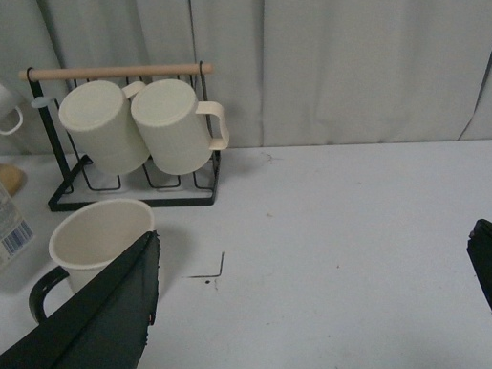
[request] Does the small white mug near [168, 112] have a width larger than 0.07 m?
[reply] Yes
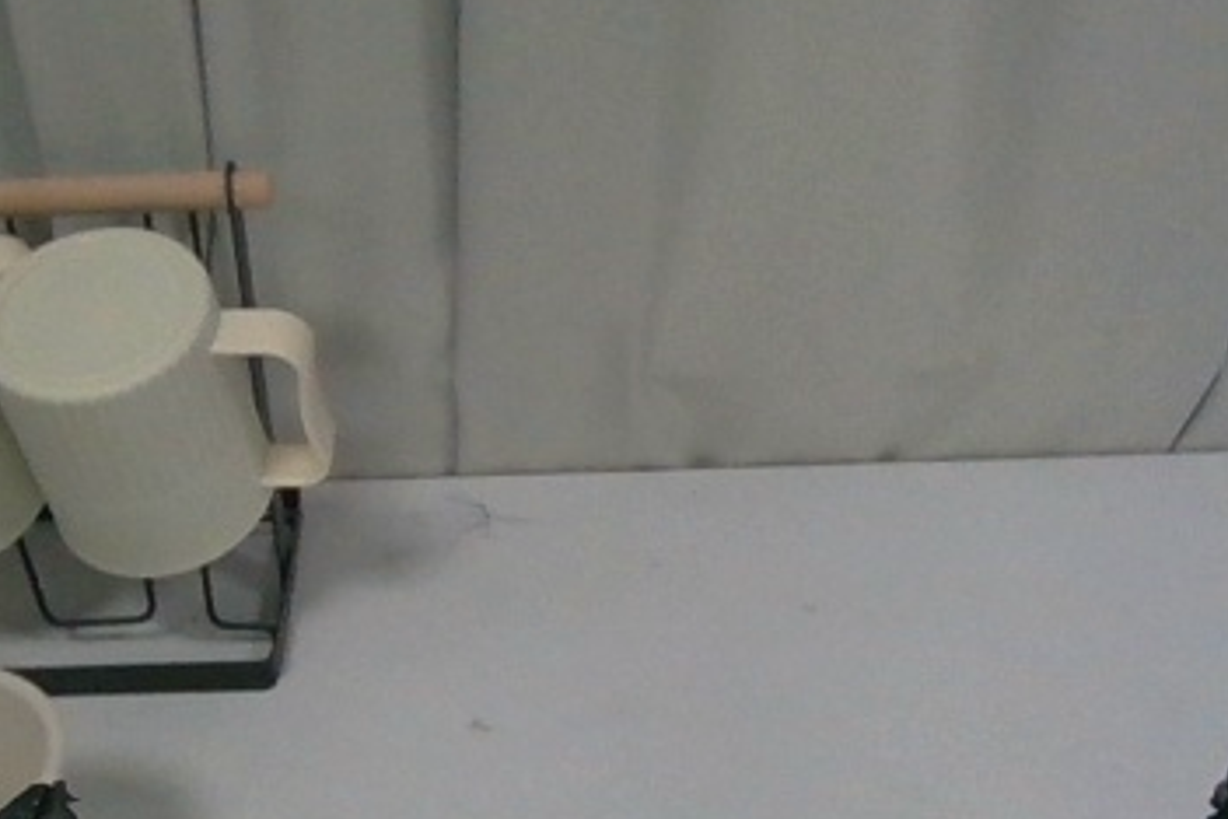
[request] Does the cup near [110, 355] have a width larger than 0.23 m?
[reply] No
